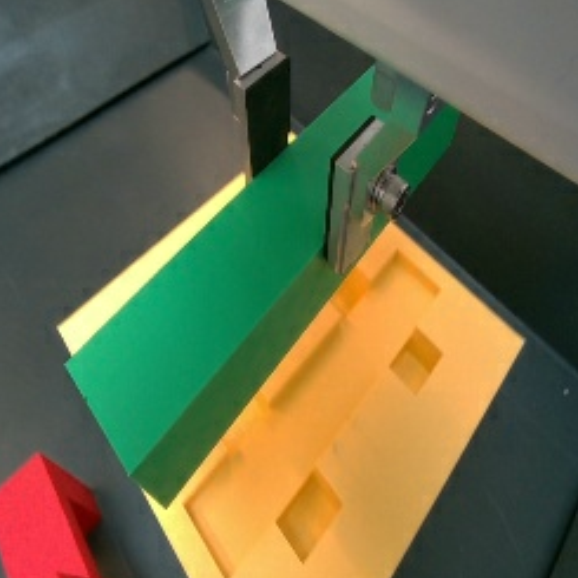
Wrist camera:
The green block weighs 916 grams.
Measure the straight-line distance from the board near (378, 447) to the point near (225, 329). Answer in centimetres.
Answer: Close to 14.4 cm.
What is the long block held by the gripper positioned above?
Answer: The yellow board with recesses
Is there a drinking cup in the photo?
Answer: No, there isn't
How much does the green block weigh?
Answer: The green block weighs 916 grams.
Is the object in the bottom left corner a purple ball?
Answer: No, it's a red block
